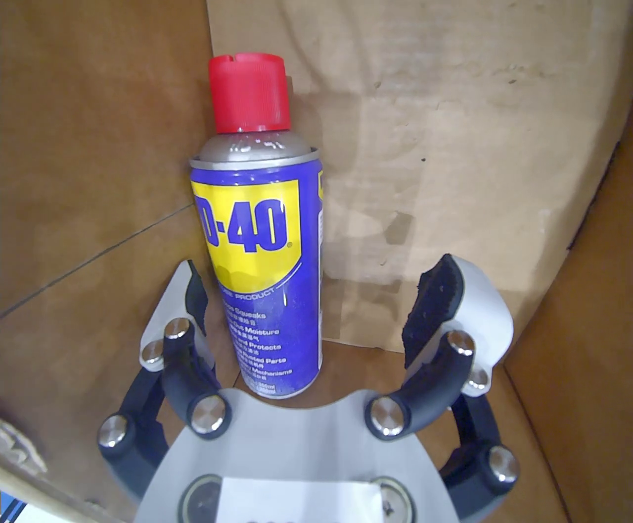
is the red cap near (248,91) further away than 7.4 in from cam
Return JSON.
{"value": false}
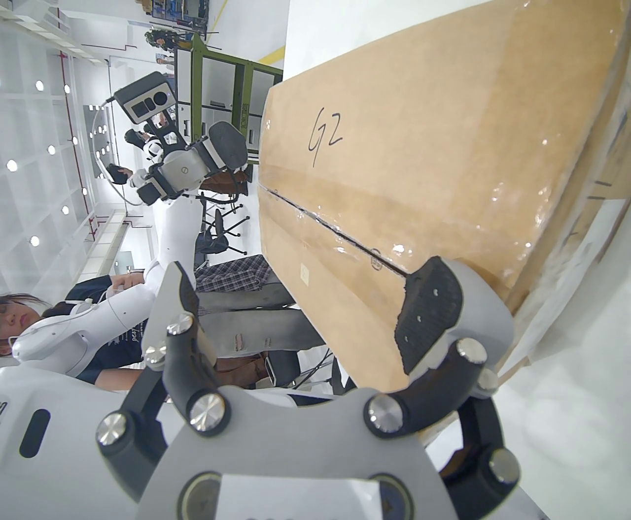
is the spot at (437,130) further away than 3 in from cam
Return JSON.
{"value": true}
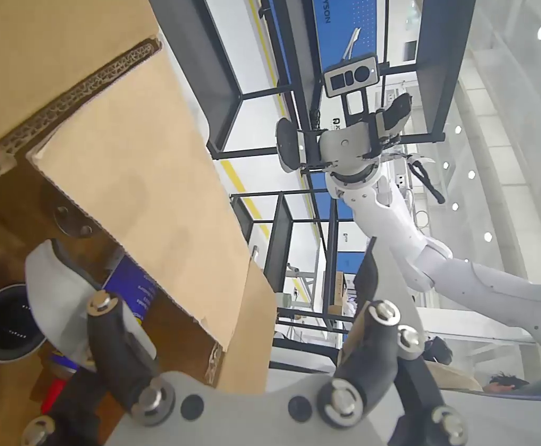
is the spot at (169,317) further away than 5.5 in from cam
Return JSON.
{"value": true}
